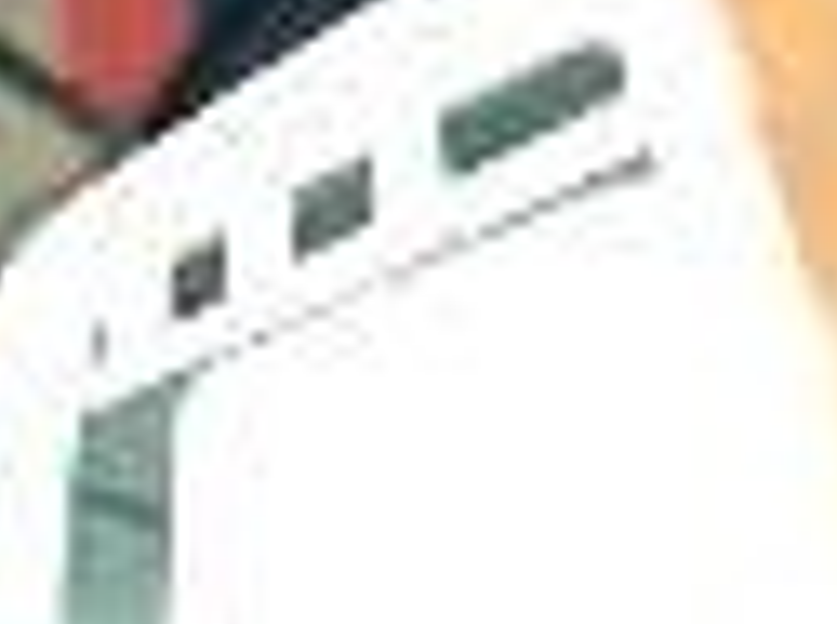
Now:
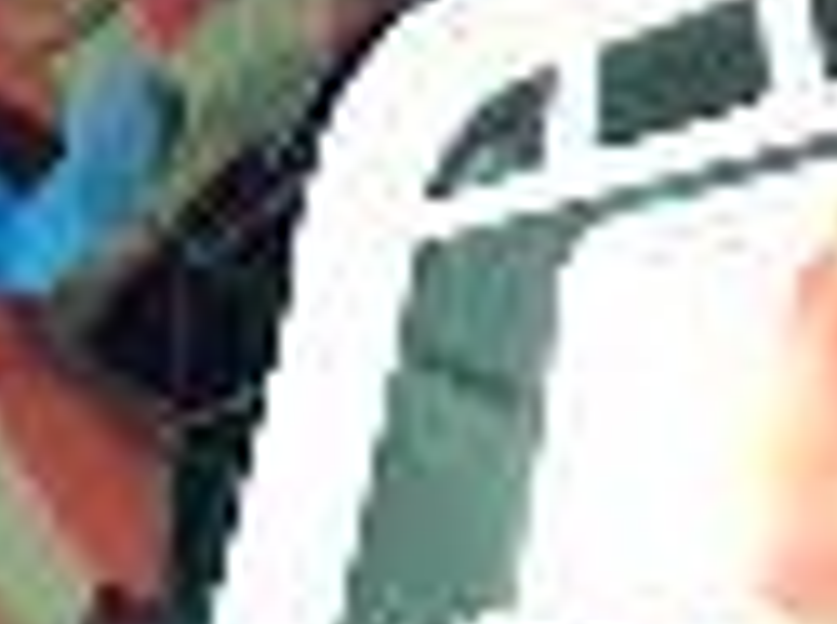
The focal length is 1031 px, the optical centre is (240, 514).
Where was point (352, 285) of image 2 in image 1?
[22, 449]
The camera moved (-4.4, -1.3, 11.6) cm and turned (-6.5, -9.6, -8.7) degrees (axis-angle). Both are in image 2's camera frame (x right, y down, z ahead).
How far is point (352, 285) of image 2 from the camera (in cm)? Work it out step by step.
In image 1: (22, 449)
Lens distortion: small
With the camera's turn undone = (22, 449) rotated by (6.5, 9.6, 8.7) degrees = (217, 314)
Shift in x = 217 - 352 = -135 px
Pixels from centre = 217 - 240 = -23 px
Depth = (focal length × move right - pixels from centre × move ahead) / shift = (1031 × (-4.4) - (-23) × 11.6) / (-135) = (-4536.4 - (-266.8)) / (-135) = -4269.6 / (-135) = 31.6 cm
